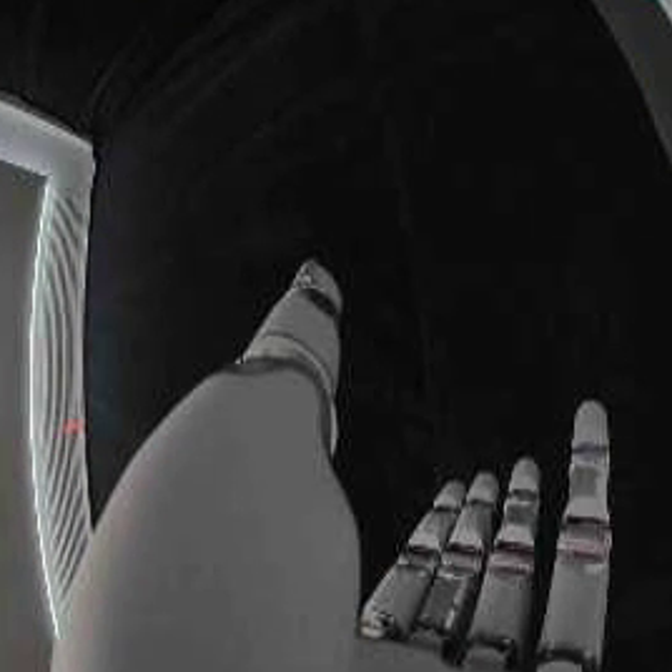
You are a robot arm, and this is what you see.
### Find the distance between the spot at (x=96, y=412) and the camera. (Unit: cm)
108.7 centimeters

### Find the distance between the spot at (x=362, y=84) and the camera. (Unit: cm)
70.5 centimeters

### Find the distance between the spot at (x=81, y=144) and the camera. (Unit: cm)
130.9 centimeters

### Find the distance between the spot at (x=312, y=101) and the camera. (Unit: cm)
76.3 centimeters

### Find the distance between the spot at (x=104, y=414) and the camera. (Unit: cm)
105.5 centimeters

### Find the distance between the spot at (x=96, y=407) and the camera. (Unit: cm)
108.9 centimeters

